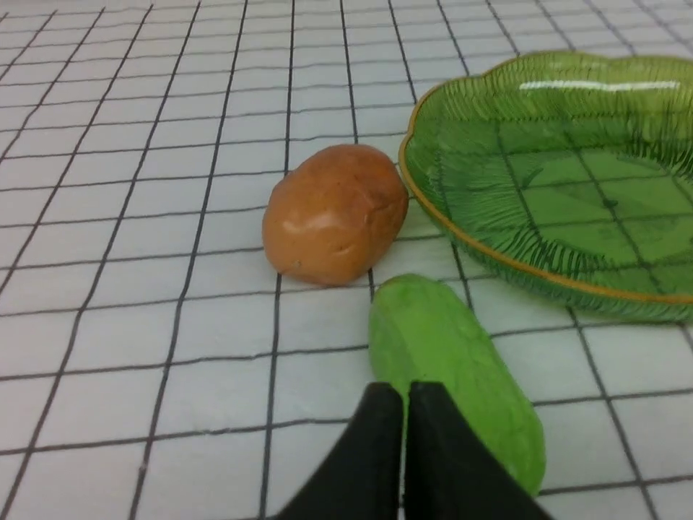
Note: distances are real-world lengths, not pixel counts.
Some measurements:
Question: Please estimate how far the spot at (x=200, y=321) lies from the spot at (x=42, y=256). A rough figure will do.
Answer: roughly 112mm

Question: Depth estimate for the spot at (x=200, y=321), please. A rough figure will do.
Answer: roughly 326mm

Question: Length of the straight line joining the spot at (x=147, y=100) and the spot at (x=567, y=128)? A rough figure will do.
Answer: roughly 314mm

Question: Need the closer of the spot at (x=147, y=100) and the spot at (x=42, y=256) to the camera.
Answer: the spot at (x=42, y=256)

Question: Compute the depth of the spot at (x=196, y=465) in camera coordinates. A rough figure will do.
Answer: roughly 263mm

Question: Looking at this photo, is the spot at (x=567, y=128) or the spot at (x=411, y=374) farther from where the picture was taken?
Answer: the spot at (x=567, y=128)

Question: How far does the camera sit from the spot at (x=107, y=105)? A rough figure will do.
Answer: roughly 516mm

